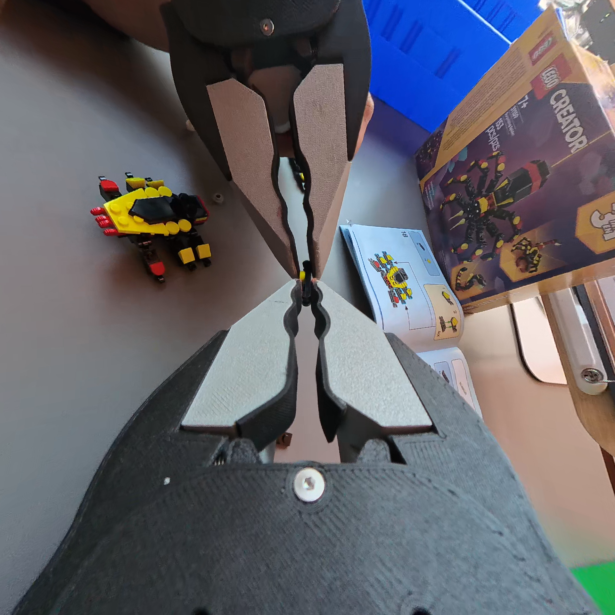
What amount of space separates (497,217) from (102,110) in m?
0.320

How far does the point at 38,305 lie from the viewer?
14.6cm

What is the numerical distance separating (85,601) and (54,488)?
0.140 m

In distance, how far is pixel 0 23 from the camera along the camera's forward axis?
18.1 centimetres

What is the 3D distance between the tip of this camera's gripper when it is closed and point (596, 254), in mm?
181

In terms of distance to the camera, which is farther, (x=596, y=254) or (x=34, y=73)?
(x=34, y=73)

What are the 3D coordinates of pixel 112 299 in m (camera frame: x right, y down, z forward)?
(-0.121, -0.005, 0.160)

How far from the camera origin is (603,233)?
157mm

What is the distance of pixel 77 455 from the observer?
0.135 meters

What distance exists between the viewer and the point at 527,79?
0.200m

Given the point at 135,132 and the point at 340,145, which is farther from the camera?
the point at 135,132

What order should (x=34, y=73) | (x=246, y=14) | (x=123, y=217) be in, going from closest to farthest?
(x=246, y=14), (x=123, y=217), (x=34, y=73)

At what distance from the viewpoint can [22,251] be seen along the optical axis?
0.494 feet

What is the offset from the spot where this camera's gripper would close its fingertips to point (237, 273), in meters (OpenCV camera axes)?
(-0.052, -0.012, 0.041)

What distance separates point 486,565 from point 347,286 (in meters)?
0.196

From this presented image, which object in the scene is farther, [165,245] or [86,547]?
[165,245]

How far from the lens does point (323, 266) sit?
0.497 feet

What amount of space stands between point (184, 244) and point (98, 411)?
0.109 meters

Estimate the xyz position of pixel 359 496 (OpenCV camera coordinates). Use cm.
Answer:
(1.0, 3.5, 4.8)

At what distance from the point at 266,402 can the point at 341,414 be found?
20 millimetres

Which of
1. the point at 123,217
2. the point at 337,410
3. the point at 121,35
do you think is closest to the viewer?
the point at 337,410

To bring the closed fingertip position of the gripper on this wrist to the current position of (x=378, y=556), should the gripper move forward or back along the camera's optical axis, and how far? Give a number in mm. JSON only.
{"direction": "back", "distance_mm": 111}

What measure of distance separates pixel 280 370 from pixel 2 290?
0.175 m

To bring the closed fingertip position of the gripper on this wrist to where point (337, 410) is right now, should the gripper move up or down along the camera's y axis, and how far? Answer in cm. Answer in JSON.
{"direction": "down", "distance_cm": 4.2}

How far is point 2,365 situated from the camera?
0.440ft

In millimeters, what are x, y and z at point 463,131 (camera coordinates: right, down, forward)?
(151, -171, 251)

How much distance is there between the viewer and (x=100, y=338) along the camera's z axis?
6.00 inches
